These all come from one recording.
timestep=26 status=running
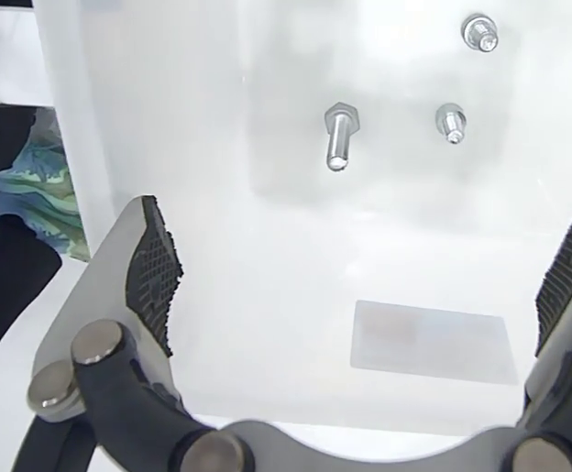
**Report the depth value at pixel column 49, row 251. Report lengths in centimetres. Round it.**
113 centimetres

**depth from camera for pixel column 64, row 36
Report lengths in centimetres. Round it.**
9 centimetres

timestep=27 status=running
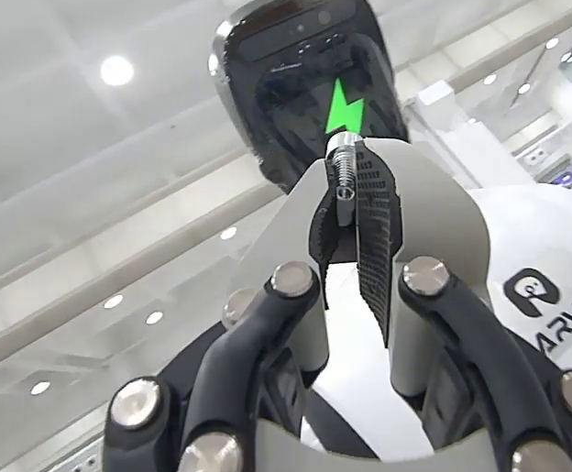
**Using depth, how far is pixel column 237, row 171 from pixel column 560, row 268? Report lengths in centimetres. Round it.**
473 centimetres

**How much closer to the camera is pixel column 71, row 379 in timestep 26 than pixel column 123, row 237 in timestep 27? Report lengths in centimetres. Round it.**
485 centimetres

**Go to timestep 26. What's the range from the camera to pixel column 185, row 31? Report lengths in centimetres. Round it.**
18 centimetres

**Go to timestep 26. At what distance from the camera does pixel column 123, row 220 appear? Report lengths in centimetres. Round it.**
12 centimetres

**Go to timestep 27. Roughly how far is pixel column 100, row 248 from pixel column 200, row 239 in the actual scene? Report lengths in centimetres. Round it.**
94 centimetres

